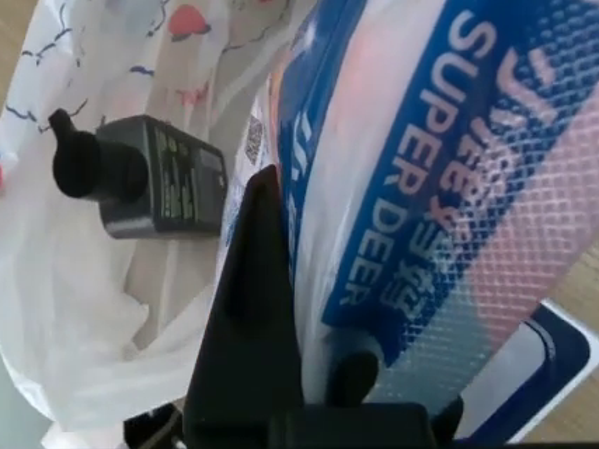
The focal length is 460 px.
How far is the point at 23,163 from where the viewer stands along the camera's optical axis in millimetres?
219

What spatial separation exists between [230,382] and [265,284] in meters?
0.018

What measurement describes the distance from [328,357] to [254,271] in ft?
0.072

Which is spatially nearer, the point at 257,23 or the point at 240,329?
the point at 240,329

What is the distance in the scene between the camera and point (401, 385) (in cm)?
7.1

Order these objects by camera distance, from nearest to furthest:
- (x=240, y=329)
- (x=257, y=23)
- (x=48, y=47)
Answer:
(x=240, y=329)
(x=48, y=47)
(x=257, y=23)

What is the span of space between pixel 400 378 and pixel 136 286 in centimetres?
28.6

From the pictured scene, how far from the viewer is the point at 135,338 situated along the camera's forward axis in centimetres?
30.6

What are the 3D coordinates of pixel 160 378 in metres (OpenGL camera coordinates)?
(-0.071, -0.078, -0.230)

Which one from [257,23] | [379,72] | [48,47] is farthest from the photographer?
[257,23]

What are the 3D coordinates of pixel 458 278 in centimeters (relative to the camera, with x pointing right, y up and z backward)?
(2.0, -0.7, -6.0)

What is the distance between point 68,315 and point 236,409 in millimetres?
234

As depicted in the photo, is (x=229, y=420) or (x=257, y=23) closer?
(x=229, y=420)

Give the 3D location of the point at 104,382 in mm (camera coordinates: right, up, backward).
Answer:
(-104, -84, -237)

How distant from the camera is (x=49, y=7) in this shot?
199 millimetres

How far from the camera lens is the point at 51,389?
222 mm

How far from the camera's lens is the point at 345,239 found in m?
0.063

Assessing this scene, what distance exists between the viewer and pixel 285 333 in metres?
0.077

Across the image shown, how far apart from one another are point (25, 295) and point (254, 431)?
0.723ft

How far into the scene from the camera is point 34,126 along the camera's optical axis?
0.705 ft

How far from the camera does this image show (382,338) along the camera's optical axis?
68 mm

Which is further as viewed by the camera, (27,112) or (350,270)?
(27,112)
